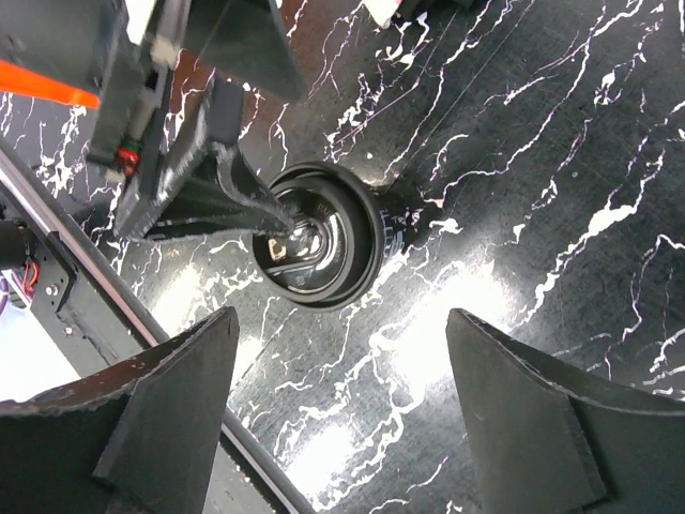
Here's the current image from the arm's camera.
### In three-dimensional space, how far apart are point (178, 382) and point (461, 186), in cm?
~25.2 centimetres

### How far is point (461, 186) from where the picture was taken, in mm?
~301 millimetres

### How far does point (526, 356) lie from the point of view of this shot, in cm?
~9.7 centimetres

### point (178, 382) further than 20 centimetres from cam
No

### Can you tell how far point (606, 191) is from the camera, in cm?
~26.2 centimetres

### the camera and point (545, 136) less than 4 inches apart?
No

